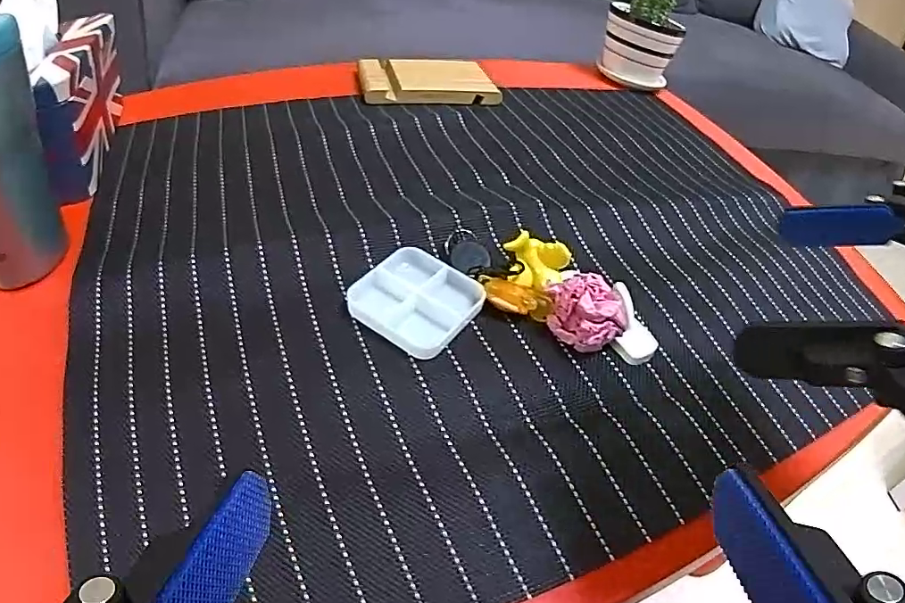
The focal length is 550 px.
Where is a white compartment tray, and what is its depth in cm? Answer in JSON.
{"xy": [412, 296], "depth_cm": 28.0}
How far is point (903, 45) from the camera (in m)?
2.42
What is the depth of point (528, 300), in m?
0.29
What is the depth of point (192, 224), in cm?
30.5
